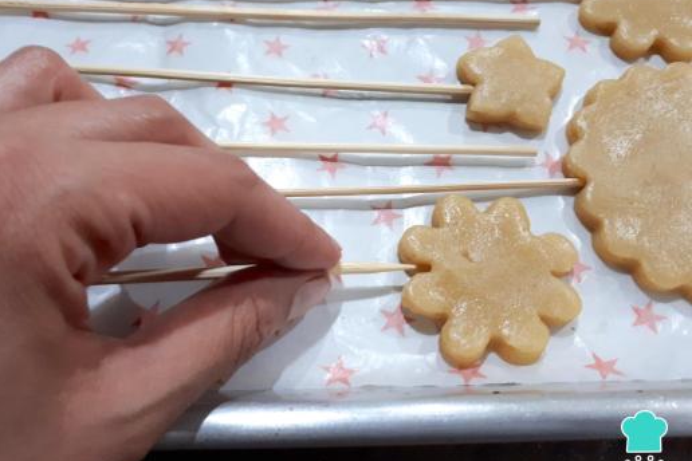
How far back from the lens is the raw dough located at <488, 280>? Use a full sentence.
In camera coordinates, the raw dough located at <488, 280> has a depth of 34 cm.
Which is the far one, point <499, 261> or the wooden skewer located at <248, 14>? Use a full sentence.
Looking at point <499, 261> and the wooden skewer located at <248, 14>, the one further back is the wooden skewer located at <248, 14>.
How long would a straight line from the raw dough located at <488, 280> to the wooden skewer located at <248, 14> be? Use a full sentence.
The wooden skewer located at <248, 14> lies at a distance from the raw dough located at <488, 280> of about 13 cm.
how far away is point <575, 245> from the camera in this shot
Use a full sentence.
In this image, the depth of point <575, 245> is roughly 36 cm.
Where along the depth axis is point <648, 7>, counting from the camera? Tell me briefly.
The z-distance from the camera to point <648, 7> is 39 cm.
